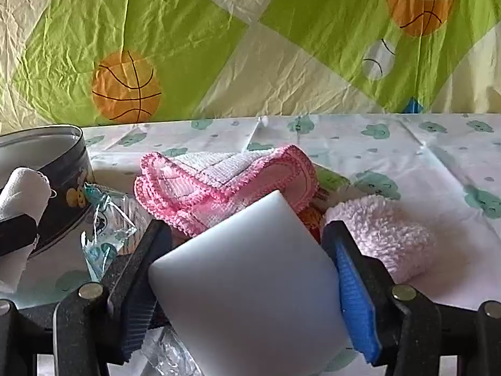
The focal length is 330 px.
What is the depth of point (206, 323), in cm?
8.3
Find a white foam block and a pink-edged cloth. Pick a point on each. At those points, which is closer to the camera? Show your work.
White foam block: pixel (250, 301), depth ≈ 8.7 cm
Pink-edged cloth: pixel (231, 183), depth ≈ 20.3 cm
Compare the depths: 8.7 < 20.3
Answer: white foam block
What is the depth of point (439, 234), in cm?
21.9
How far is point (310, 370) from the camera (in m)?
0.081
